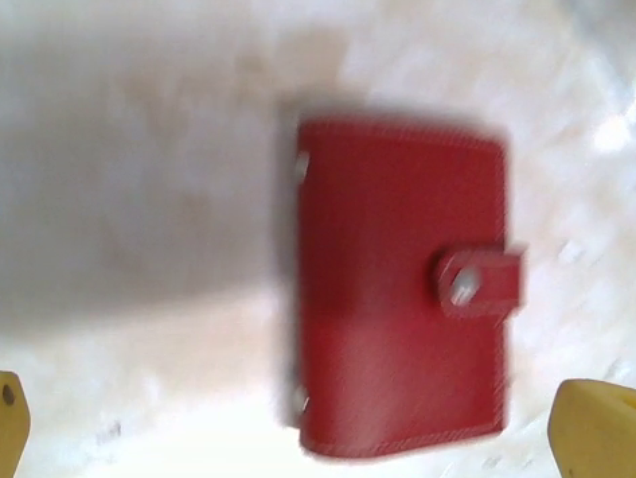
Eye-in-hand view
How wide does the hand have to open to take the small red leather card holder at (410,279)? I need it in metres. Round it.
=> Best guess: 0.08 m.
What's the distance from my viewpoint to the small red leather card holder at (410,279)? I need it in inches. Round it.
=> Close to 7 in.
